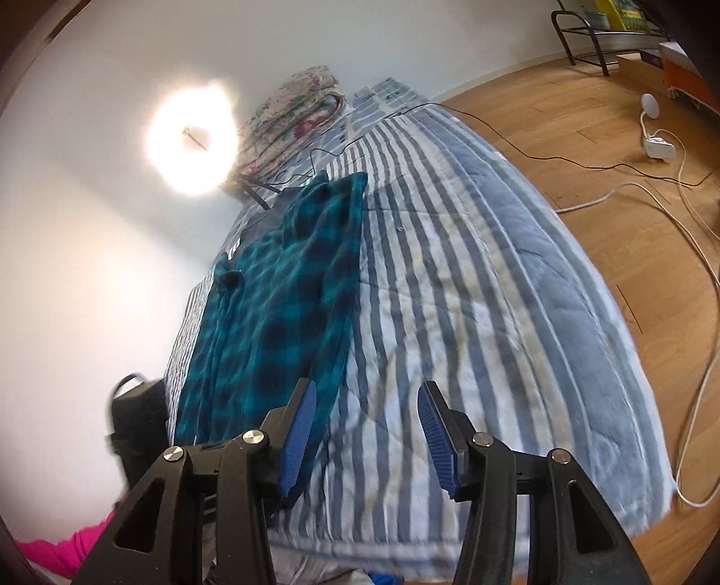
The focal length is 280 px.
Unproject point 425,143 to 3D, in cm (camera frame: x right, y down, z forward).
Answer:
(11.3, -28.2, 40.1)

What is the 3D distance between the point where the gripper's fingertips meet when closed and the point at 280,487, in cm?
7.2

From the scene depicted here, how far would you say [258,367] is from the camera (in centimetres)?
29.7

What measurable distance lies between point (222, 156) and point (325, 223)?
605mm

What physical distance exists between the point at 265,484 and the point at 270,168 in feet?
4.564

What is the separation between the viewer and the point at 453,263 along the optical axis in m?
0.240

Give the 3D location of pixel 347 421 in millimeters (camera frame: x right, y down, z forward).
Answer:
(-11, 102, 233)

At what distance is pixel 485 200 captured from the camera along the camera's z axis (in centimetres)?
25.0

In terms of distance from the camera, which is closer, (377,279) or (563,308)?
(563,308)

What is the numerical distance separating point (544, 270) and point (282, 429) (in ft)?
0.672

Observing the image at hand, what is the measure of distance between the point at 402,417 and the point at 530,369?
104mm

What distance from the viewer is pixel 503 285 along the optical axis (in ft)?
0.645

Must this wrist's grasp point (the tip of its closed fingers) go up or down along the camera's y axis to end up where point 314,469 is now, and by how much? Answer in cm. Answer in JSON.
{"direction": "down", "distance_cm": 11.4}

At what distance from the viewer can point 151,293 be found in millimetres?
813

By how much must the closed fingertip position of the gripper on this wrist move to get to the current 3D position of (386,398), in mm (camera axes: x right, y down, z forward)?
(22, 40, 95)

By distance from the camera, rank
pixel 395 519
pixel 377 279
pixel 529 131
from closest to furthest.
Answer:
pixel 395 519 → pixel 377 279 → pixel 529 131

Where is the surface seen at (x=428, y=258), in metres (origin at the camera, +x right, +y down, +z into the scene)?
(0.068, -0.050, 0.264)

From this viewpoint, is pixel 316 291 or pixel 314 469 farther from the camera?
pixel 316 291

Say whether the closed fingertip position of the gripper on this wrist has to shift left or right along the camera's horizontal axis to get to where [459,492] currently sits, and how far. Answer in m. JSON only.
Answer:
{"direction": "right", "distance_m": 0.028}

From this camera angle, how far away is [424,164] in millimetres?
366

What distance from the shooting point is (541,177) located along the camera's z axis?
0.618 m

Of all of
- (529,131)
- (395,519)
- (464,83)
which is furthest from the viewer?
(464,83)

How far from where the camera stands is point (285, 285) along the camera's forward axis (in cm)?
33.7

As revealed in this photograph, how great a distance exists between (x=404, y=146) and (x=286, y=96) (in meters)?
0.892

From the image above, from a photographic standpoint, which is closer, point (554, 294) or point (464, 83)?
point (554, 294)

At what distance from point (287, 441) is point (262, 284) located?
1.387ft

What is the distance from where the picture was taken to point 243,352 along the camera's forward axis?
39.0 centimetres
